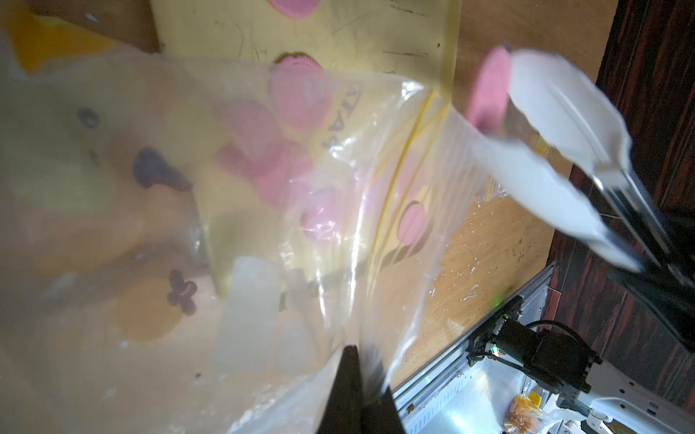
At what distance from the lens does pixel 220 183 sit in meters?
0.126

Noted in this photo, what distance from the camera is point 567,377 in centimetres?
38.2

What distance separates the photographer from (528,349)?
0.438 m

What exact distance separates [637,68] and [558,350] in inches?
20.96

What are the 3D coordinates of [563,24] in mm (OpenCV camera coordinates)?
(310, -272, 361)

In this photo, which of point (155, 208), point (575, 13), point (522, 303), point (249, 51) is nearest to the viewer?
point (155, 208)

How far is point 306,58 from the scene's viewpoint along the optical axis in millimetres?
154

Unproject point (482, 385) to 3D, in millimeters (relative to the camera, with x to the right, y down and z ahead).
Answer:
(293, 359, 560)

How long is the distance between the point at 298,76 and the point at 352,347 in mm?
147

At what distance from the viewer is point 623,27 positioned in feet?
1.572

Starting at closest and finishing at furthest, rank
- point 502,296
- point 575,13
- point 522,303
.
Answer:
point 575,13
point 502,296
point 522,303

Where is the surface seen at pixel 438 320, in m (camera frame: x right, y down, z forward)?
(0.125, 0.143, 0.367)

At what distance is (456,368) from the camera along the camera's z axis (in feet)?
1.459

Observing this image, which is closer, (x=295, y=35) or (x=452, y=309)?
(x=295, y=35)

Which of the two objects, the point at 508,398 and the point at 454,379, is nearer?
the point at 454,379

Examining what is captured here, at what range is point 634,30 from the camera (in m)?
0.468

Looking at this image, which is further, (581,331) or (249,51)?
(581,331)

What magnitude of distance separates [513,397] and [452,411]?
43.5 cm

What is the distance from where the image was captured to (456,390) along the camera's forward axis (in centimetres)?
47.0

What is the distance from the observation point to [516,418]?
2.480 feet

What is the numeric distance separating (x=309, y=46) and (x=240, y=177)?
0.090 metres

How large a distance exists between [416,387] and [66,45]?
467mm

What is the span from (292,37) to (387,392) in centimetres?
17.4
